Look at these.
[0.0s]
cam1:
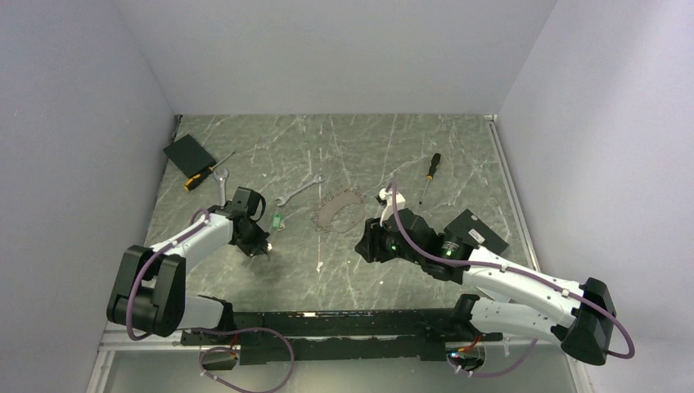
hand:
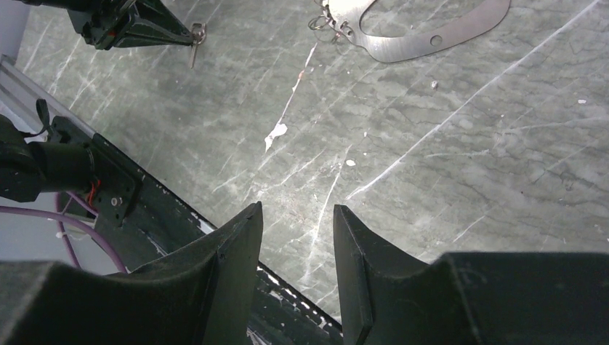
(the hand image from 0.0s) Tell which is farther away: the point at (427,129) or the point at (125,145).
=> The point at (125,145)
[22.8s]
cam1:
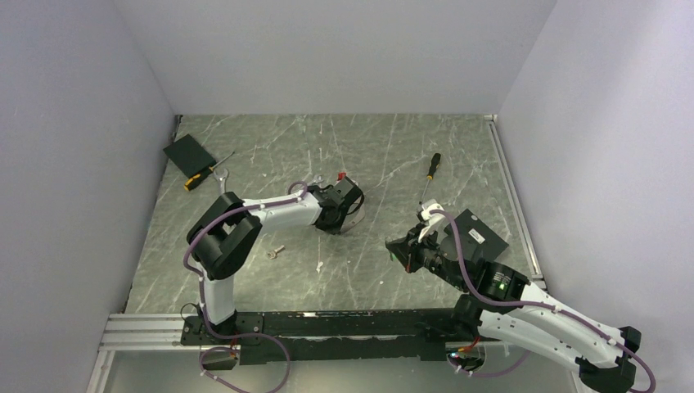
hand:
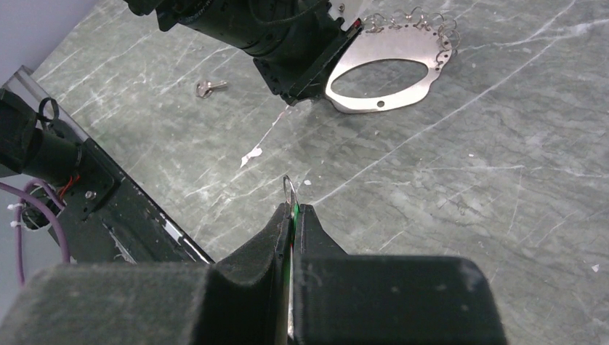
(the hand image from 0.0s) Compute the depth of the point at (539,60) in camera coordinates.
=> 8.8 in
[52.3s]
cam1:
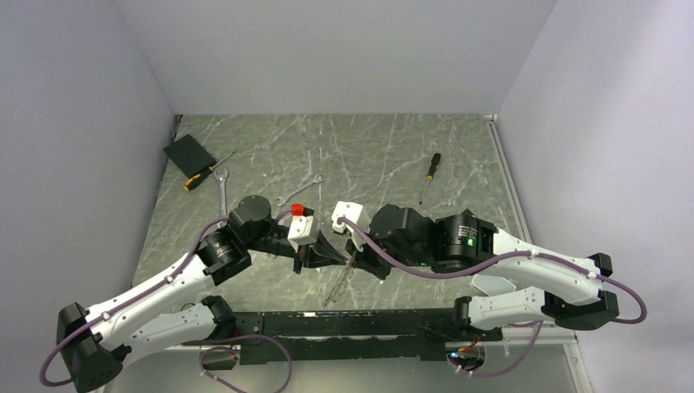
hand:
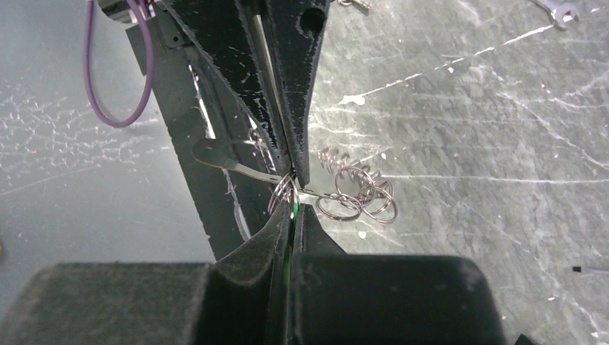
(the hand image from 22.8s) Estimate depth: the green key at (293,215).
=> 4.9 in
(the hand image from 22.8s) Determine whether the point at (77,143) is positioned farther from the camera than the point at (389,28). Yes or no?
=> Yes
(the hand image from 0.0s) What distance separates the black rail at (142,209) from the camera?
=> 15.5 in
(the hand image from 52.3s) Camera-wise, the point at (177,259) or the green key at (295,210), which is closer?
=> The green key at (295,210)
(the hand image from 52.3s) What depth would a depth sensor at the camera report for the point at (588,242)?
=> 15.9 in
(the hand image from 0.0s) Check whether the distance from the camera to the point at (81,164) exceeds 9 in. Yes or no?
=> Yes
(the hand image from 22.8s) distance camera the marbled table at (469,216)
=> 11.6 in
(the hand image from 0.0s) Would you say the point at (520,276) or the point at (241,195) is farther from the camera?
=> The point at (241,195)
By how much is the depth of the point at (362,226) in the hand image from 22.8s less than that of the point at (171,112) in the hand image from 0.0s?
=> 2.2 in
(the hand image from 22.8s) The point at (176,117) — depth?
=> 17.7 in
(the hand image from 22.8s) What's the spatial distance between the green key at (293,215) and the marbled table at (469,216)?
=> 9.3 in
